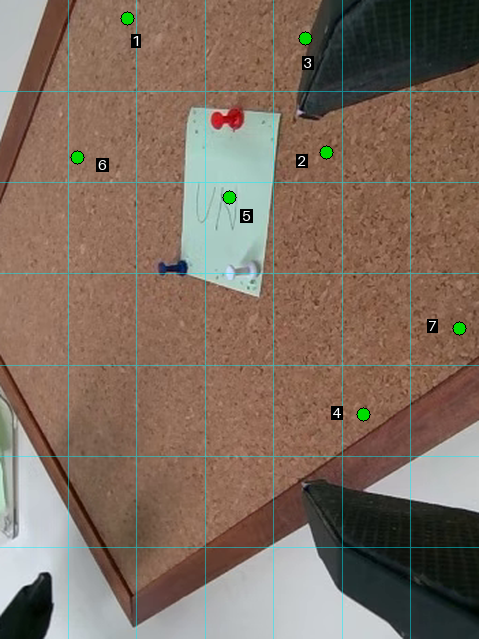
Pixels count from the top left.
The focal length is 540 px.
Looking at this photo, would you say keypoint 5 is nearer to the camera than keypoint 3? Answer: no
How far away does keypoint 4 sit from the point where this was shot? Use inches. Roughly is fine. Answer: 8
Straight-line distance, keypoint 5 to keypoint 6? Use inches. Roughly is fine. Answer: 4
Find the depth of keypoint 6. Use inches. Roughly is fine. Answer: 12
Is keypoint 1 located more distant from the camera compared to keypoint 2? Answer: yes
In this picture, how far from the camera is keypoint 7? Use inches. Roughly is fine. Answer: 7
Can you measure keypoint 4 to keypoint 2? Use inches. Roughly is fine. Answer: 4
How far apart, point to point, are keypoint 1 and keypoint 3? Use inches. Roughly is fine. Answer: 4
